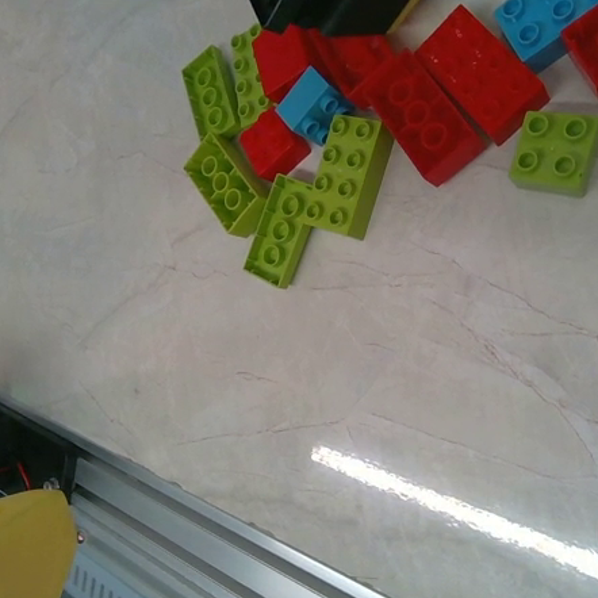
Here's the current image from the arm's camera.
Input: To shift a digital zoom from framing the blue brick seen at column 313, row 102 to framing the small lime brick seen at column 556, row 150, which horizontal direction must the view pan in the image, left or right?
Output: right
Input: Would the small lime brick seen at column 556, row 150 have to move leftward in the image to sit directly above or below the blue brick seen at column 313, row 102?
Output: yes
